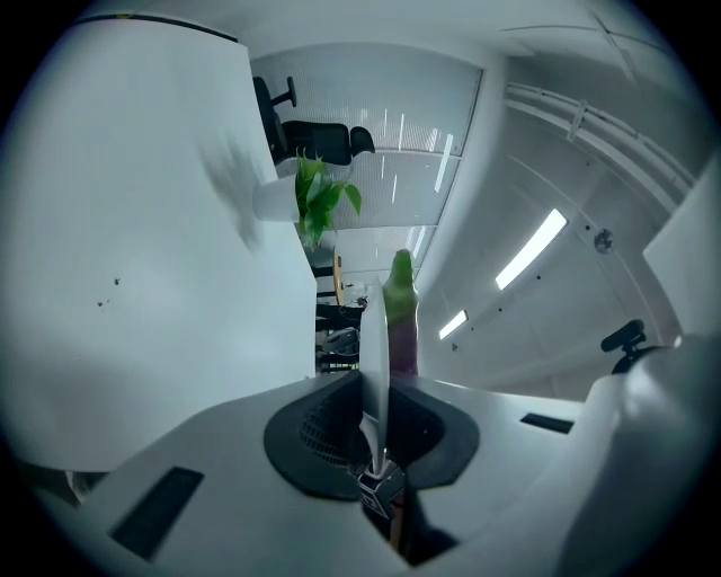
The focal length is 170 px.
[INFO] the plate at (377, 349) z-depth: 94mm
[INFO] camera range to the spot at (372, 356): 97mm
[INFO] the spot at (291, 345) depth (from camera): 454mm
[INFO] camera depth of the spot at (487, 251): 2541mm
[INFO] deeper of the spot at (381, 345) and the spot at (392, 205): the spot at (392, 205)
